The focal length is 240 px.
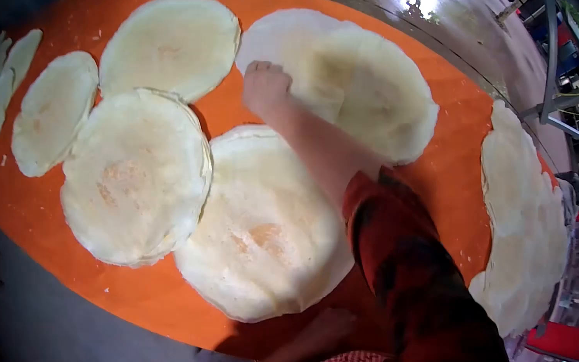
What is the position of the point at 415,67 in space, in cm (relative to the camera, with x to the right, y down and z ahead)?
(38.4, -34.5, 59.1)

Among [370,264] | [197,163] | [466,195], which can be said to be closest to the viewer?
[370,264]

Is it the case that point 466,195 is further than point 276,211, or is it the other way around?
point 466,195

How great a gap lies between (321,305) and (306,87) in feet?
1.537

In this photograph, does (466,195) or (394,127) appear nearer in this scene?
(394,127)

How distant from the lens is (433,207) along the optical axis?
1.871 ft

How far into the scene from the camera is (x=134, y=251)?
0.388 meters

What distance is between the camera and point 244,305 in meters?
0.413

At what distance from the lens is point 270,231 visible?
45.2cm

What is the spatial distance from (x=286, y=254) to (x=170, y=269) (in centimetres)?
23.2

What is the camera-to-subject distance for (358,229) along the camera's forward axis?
229 millimetres

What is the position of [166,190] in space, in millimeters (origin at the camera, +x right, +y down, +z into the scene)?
(-234, 16, 412)

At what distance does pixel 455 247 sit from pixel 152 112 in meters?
0.872

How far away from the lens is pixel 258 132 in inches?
18.66

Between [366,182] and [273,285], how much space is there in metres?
0.307

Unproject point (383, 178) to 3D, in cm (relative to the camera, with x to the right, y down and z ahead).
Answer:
(9.5, -0.3, 22.7)

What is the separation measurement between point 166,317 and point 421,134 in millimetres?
747

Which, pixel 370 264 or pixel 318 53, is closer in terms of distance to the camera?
pixel 370 264

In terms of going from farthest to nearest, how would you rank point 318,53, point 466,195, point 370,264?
point 466,195, point 318,53, point 370,264

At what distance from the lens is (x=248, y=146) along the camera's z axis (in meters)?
0.465

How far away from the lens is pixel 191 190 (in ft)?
1.360

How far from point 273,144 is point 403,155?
30.8 cm

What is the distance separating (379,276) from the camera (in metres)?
0.194
